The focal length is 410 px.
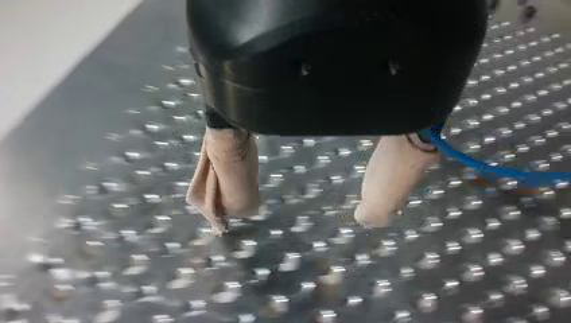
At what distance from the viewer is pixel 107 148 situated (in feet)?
0.67

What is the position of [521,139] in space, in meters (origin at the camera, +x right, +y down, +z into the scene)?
(0.138, -0.021, 0.244)

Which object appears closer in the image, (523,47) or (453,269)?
(453,269)

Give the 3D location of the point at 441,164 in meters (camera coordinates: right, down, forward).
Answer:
(0.082, -0.005, 0.224)

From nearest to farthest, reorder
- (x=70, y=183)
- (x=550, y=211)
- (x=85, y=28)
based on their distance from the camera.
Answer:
(x=70, y=183) < (x=550, y=211) < (x=85, y=28)

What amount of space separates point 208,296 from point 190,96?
12.0cm

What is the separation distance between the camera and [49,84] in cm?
22.7

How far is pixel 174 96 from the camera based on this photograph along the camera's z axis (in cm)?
23.3

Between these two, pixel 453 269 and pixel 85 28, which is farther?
pixel 85 28

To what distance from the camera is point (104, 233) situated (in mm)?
176

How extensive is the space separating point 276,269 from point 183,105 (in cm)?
11.0

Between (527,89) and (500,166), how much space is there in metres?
0.08

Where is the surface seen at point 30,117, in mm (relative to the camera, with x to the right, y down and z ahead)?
(-133, -29, 210)

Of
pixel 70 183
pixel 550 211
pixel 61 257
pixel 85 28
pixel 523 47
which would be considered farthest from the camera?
pixel 523 47

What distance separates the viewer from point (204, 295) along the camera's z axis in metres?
0.17

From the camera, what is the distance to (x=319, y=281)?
174 millimetres

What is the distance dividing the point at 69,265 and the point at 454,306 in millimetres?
160

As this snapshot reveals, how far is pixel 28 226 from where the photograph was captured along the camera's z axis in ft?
0.57

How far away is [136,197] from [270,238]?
0.06 m

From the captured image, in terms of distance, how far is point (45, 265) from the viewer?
164mm

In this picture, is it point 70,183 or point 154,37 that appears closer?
point 70,183

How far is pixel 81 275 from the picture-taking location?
0.536 feet

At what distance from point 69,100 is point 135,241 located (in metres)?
0.10
